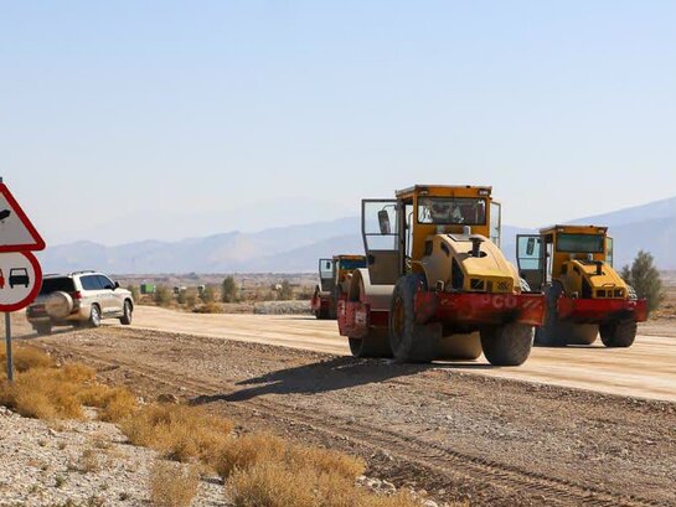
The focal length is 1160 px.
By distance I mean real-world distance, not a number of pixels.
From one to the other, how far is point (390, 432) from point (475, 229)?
8676mm

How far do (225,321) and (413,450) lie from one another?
34779 millimetres

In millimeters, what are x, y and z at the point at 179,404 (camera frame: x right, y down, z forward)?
(-2244, 2140, 16508)

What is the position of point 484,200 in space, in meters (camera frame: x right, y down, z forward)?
(2.87, -1.05, 22.76)

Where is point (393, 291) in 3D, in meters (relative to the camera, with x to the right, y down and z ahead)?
(1.07, 0.73, 22.17)

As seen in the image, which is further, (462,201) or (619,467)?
(462,201)

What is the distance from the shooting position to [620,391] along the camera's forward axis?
17464 mm

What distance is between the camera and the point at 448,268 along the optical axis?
21529mm

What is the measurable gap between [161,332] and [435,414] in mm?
21065

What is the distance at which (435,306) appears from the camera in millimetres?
20787

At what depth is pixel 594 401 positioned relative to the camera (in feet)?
53.4

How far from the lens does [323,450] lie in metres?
12.7

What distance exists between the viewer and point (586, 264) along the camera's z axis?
31.2 metres

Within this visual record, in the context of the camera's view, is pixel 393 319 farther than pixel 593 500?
Yes

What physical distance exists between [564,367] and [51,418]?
36.9 feet

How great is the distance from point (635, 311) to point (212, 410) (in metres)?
16.3

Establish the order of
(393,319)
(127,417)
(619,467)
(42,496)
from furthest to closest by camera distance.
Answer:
(393,319)
(127,417)
(619,467)
(42,496)

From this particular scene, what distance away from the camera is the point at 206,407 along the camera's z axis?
17579 mm

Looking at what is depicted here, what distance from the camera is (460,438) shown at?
1395 centimetres

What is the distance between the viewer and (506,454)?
41.9 ft

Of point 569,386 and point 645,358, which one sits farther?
point 645,358

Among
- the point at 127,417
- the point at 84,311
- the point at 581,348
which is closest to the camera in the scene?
the point at 127,417

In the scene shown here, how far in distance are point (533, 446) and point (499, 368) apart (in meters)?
8.64
